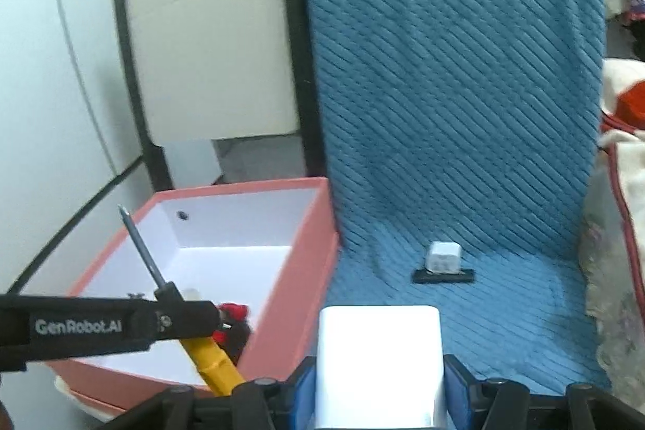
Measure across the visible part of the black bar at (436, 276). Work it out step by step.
Actual size ≈ 8.5 cm
Endpoints: (411, 276), (474, 276)
Size in pixels = 474 - 411 = 63 px
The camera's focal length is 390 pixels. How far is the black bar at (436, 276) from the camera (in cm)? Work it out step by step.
Depth = focal length * actual size / size in pixels = 390 * 8.5 / 63 = 52.6 cm
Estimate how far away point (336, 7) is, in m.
0.385
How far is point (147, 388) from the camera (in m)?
0.292
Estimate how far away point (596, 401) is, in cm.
7.7
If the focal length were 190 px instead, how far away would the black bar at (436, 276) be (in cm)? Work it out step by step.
Depth = focal length * actual size / size in pixels = 190 * 8.5 / 63 = 25.6 cm
